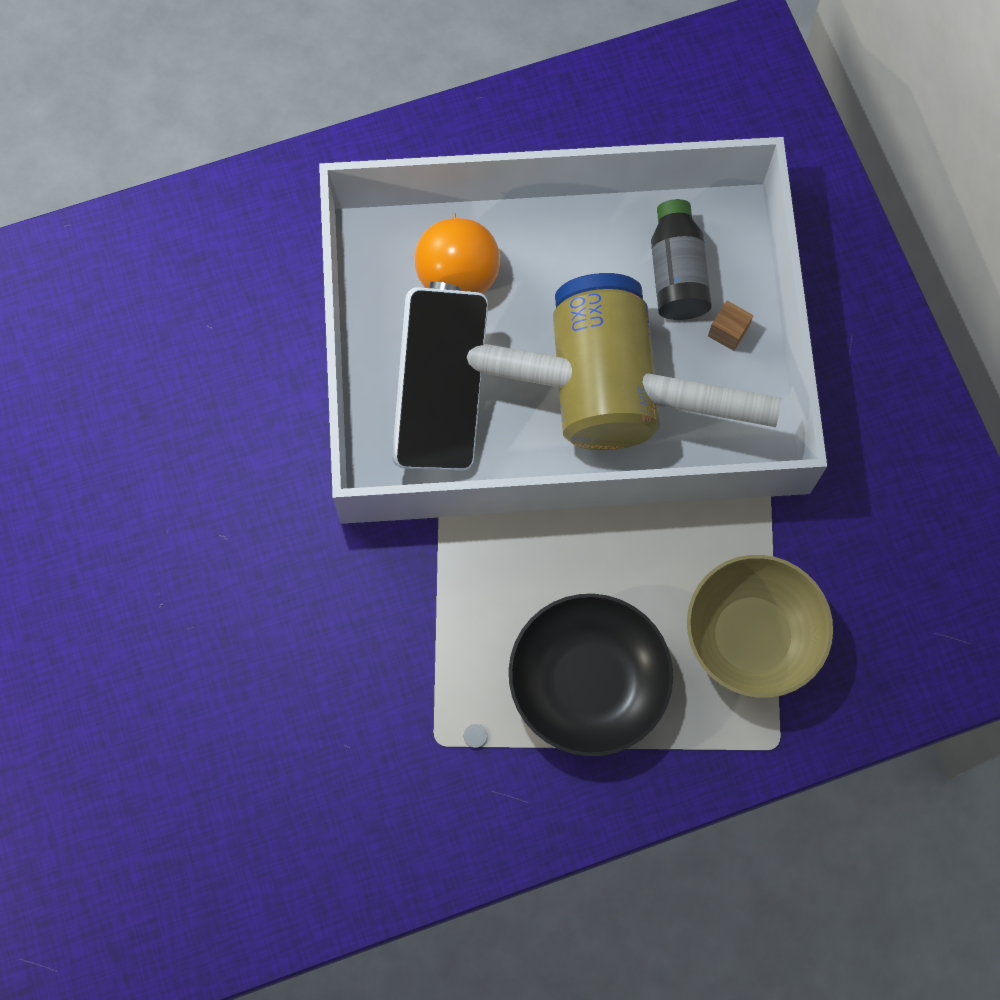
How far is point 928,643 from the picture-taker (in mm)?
1365

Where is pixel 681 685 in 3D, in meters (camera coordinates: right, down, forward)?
(0.149, 0.152, 1.351)

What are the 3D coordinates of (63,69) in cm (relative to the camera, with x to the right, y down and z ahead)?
(-61.4, -60.5, 231.3)

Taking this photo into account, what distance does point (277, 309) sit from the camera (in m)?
1.449

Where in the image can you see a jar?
[605,362]

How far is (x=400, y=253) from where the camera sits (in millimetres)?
1463

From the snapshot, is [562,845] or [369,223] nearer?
[562,845]

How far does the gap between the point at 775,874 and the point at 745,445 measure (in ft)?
2.548

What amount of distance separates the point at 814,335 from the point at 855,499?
153 millimetres

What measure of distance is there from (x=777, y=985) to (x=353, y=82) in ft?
4.360

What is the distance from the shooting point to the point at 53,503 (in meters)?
1.395

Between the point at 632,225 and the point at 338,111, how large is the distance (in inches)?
37.02

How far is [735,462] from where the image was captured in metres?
1.407

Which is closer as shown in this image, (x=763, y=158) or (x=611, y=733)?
(x=611, y=733)

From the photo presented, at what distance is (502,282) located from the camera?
1.455 metres

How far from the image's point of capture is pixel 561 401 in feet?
4.500

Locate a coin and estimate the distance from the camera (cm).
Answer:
(475, 735), 133.6 cm

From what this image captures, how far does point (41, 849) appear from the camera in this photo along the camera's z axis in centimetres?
131.1
